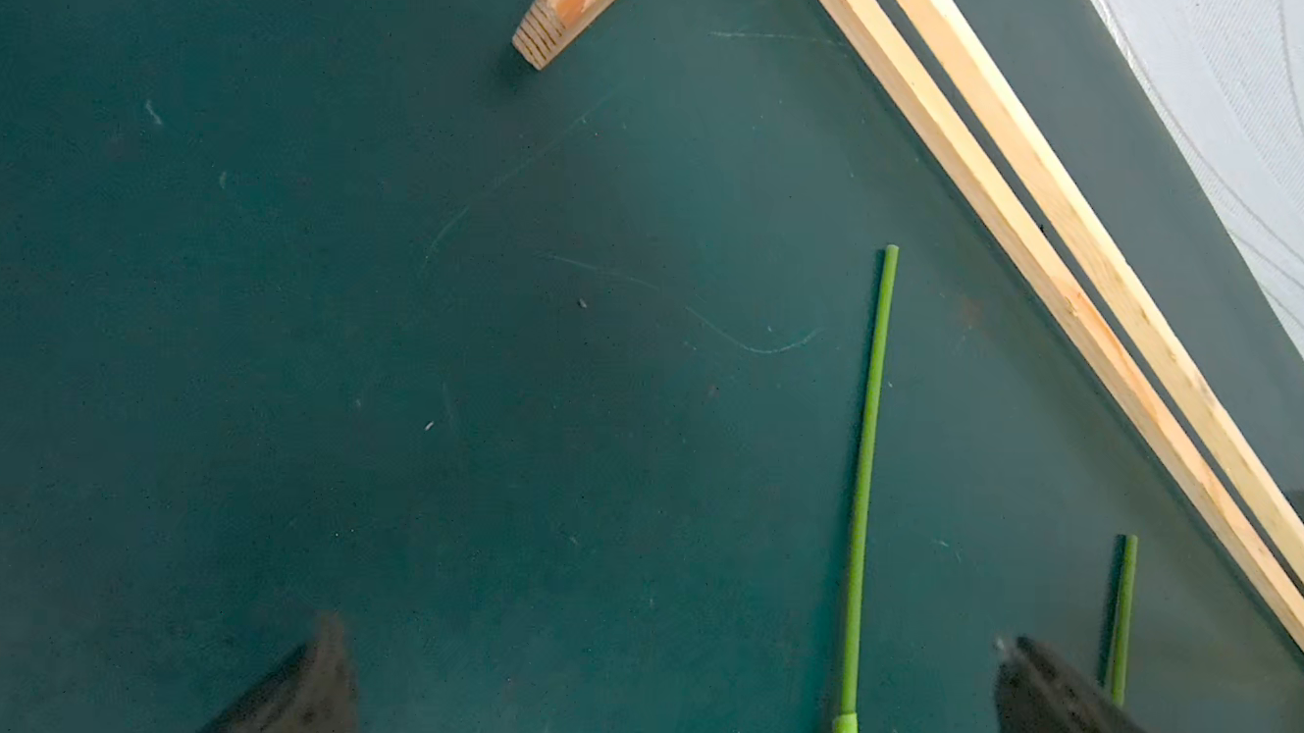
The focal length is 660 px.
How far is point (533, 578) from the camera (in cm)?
16.8
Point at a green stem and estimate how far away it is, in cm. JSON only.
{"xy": [876, 365], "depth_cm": 25.2}
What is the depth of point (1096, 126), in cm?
41.2
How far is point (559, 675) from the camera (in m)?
0.166
